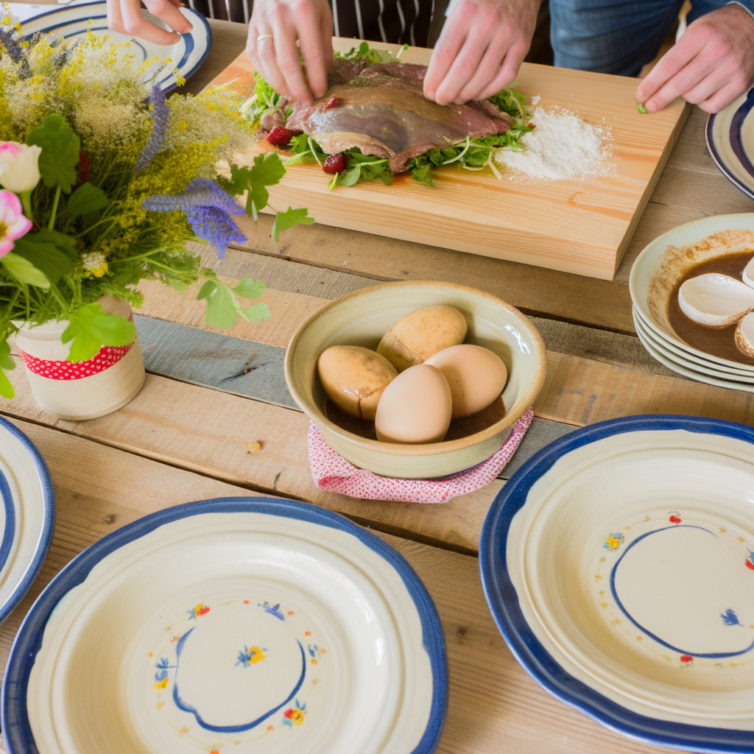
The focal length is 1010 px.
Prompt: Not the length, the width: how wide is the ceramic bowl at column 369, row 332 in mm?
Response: 169 millimetres

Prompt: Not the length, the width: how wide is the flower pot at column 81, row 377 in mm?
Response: 83 millimetres

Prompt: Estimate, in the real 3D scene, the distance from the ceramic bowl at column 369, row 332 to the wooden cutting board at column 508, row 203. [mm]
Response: 223 millimetres

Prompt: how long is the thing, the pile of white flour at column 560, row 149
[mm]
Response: 105 millimetres

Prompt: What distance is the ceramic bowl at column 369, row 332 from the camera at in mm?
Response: 688 millimetres

